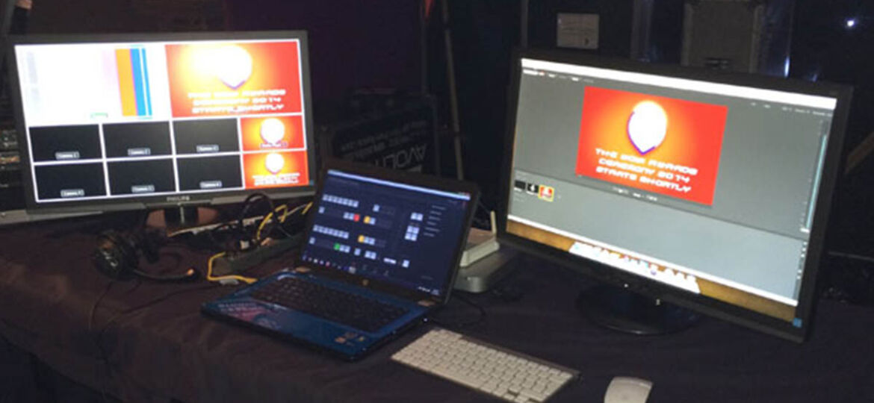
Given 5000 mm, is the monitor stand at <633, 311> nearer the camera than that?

Yes.

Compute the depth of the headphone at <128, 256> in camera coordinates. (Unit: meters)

Around 2.530 m.

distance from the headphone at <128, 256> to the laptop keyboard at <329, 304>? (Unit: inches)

Around 17.2 in.

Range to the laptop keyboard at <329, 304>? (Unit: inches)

Around 93.2 in.

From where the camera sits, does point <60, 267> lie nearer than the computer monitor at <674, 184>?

No.

